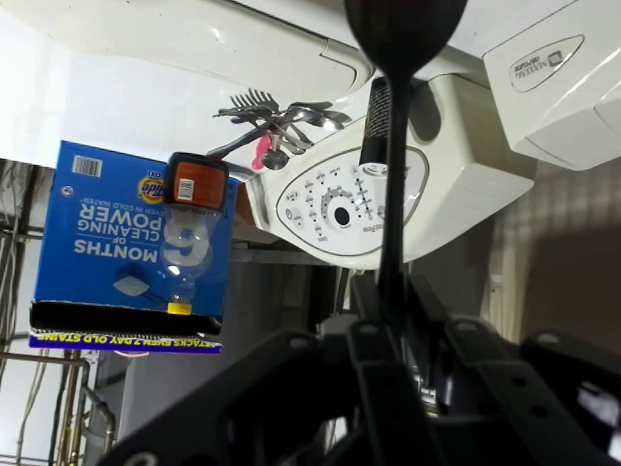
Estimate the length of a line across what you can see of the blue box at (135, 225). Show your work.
True size: about 31.1 cm
Edge pixels: (124, 350), (142, 158)
Apparent size = sqrt((142 - 124)^2 + (350 - 158)^2) = 193 px
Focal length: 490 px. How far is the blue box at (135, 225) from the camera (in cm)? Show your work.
Depth = focal length * true size / apparent size = 490 * 31.1 / 193 = 79.0 cm
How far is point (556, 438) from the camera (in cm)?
8.0
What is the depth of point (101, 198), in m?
0.78
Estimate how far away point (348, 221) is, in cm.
65.8
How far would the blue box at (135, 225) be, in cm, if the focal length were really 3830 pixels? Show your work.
Depth = focal length * true size / apparent size = 3830 * 31.1 / 193 = 617.2 cm
